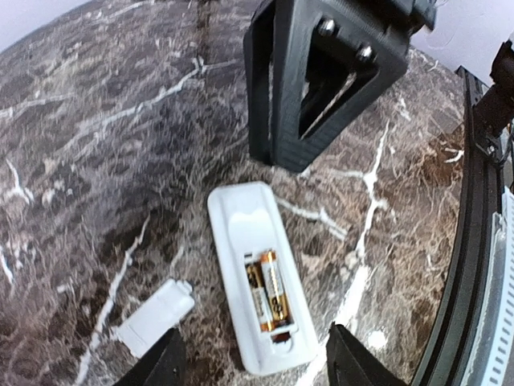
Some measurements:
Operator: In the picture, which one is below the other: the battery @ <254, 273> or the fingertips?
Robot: the fingertips
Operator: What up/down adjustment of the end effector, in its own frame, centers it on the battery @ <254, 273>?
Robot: down 0.027 metres
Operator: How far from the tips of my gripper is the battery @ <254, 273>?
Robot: 0.077 metres
